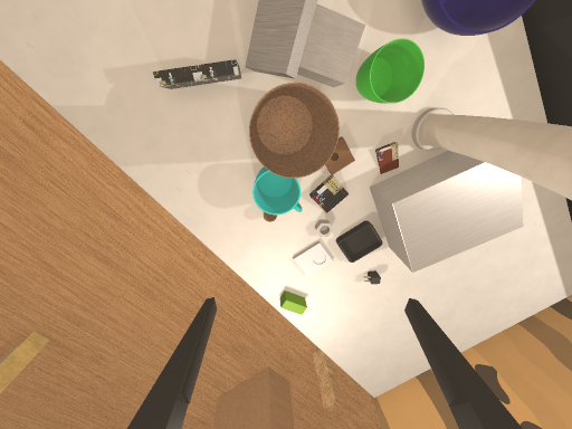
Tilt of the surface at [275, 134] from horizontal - 0 degrees
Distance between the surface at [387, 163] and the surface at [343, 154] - 4.4 inches
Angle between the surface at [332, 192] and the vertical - 73 degrees
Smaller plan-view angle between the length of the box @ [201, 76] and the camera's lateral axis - 8 degrees
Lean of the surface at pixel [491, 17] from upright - 23 degrees
